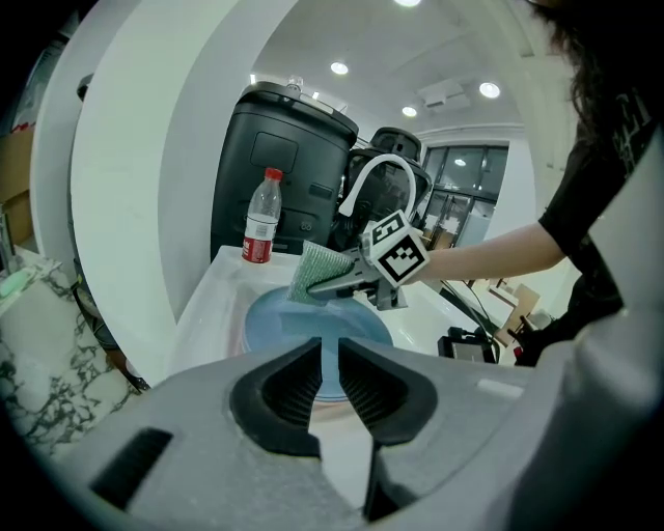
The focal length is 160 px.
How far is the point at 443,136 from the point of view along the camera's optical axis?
4.09 m

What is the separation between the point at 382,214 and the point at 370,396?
38.22 inches

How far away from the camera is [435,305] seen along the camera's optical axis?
0.48 meters

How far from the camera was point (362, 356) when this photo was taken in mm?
83

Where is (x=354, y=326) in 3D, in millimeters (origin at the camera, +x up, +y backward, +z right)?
(-123, -291, 42)

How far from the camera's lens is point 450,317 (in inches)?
16.86

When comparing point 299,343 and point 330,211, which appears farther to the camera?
point 330,211

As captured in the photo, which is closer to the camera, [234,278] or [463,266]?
[463,266]

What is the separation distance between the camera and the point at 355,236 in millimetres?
957

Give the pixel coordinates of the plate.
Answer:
[301, 322]

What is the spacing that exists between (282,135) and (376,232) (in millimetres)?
532

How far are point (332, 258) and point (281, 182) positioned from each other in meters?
0.45

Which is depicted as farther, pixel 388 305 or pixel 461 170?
pixel 461 170

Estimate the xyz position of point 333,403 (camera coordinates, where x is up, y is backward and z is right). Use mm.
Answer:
(-163, -145, 1)

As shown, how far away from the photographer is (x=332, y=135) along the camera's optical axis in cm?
54.2

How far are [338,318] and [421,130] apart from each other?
7603 mm

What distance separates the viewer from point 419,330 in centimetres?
38.3

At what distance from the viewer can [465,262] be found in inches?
7.95
